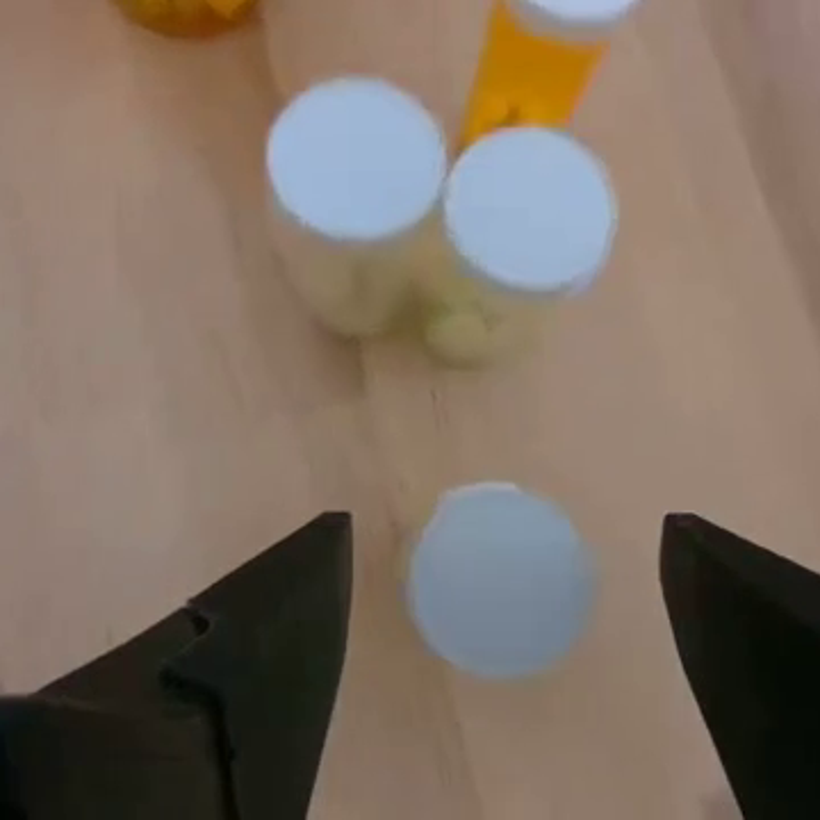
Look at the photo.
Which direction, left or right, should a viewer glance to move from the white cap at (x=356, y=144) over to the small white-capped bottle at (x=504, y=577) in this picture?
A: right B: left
A

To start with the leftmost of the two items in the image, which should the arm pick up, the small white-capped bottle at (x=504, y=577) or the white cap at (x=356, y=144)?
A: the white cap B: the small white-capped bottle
A

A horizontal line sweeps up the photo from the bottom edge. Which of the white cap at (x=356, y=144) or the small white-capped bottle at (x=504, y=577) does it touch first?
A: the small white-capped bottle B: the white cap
A

